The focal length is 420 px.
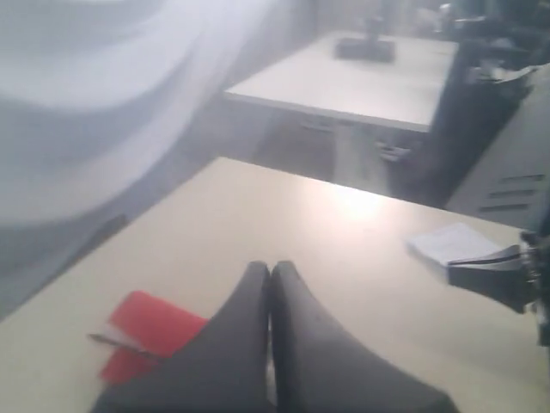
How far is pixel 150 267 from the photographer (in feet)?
2.408

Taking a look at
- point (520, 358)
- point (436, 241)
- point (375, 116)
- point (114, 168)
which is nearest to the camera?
point (520, 358)

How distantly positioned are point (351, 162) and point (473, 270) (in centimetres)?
128.1

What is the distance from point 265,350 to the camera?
2.91 inches

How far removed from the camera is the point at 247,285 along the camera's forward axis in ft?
0.325

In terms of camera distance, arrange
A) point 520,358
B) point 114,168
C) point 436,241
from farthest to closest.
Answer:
point 114,168 → point 436,241 → point 520,358

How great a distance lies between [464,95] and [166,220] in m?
1.187

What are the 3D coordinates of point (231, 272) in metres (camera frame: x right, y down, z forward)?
(-0.072, 0.144, 0.722)

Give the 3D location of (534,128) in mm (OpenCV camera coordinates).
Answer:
(853, -193, 1400)

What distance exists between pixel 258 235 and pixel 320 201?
186 millimetres

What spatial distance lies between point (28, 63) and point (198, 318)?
733mm

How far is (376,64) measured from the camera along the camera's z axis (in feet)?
7.428

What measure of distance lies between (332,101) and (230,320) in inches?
65.95

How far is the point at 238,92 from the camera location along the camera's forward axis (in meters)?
1.883

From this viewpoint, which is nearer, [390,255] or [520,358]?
[520,358]

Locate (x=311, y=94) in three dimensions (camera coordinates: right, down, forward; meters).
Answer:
(0.161, -0.396, 1.795)

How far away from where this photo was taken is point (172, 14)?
1384mm

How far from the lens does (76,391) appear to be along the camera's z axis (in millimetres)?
528

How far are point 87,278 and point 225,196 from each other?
34.1cm

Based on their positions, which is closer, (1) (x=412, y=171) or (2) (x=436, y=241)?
(2) (x=436, y=241)

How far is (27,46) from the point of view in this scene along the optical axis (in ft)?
3.082

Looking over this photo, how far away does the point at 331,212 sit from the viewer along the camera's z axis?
35.13 inches

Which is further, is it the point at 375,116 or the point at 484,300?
the point at 375,116
